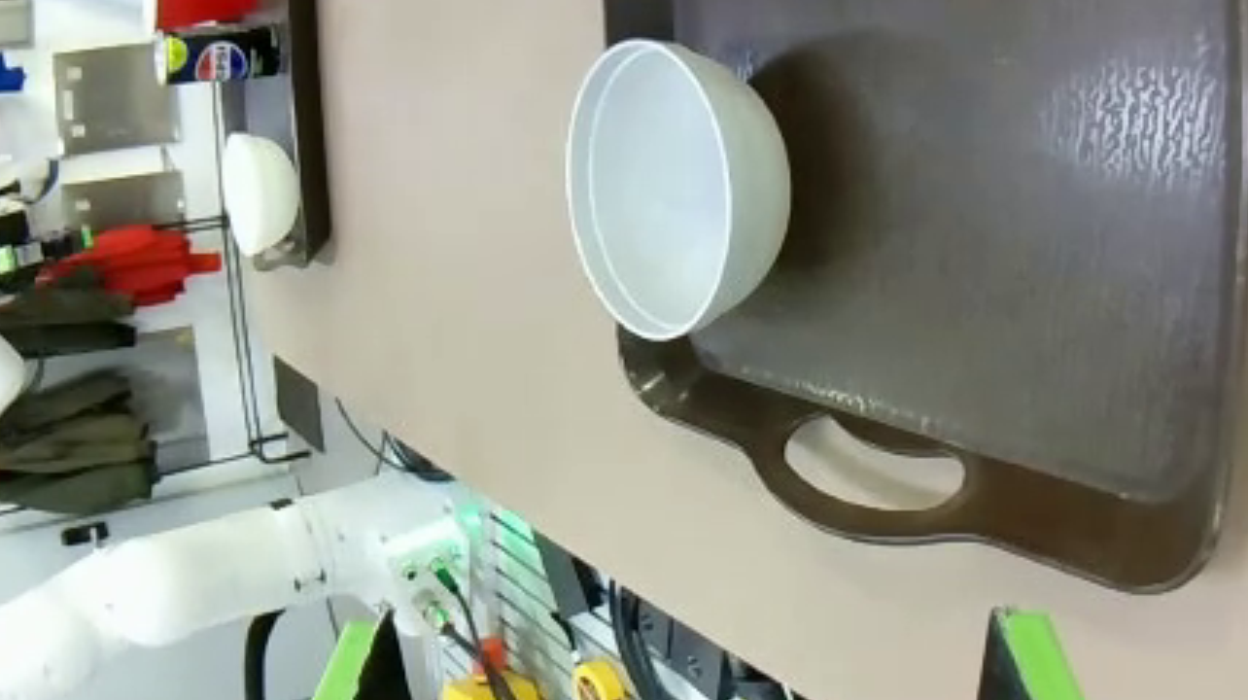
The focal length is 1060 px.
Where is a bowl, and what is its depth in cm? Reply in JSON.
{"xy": [675, 147], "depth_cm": 43.5}
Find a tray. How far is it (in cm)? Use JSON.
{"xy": [978, 4], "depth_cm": 31.7}
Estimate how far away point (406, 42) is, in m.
0.687
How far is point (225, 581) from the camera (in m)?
0.970
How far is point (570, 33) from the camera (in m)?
0.522
